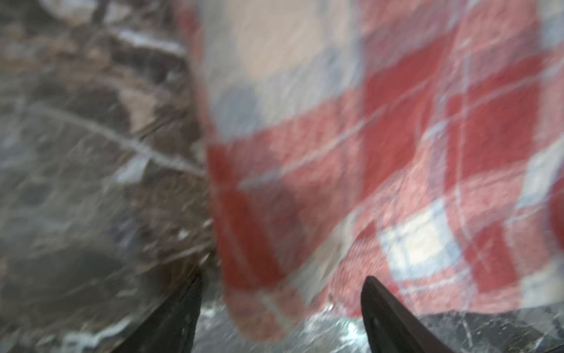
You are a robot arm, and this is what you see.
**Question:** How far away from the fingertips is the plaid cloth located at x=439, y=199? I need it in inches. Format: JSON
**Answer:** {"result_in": 3.9}

